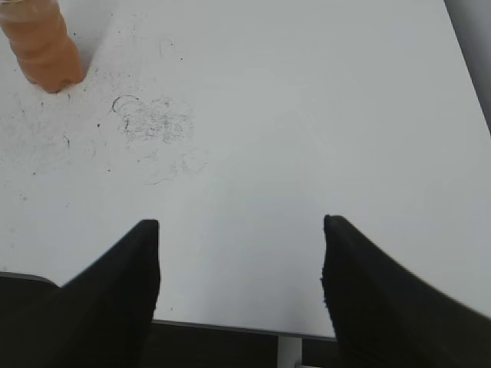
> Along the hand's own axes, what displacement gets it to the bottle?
Left by 0.180 m / up by 0.051 m / forward by 0.262 m
